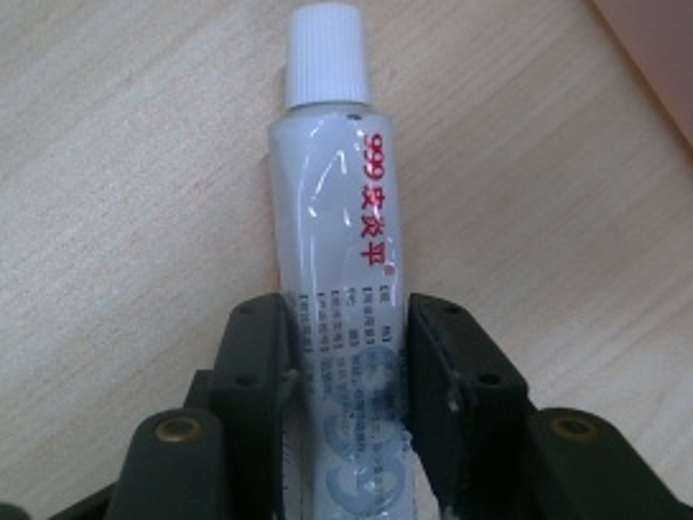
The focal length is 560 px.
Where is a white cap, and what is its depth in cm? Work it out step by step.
Position in the image: (324, 62)
Endpoints: (289, 56), (365, 56)
Size in the image = 365 - 289 = 76 px
Actual size ~ 1.2 cm
Distance = focal length * actual size / size in the image = 560 * 1.2 / 76 = 8.8 cm
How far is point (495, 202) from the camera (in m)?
0.116
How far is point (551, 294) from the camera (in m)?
0.120
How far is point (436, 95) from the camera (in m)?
0.113
